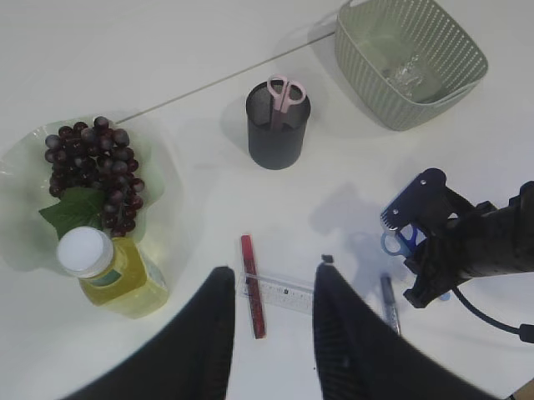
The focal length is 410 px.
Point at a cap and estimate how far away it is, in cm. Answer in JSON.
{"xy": [84, 252], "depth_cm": 33.8}
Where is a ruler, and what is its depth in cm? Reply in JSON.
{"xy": [280, 293], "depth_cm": 52.6}
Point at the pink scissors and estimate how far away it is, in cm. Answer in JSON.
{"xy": [284, 102], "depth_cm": 54.5}
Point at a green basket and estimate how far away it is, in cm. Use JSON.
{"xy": [385, 37], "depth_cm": 70.1}
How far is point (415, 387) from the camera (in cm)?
6.4
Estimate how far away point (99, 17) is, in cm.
71.5
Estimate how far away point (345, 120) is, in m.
0.64
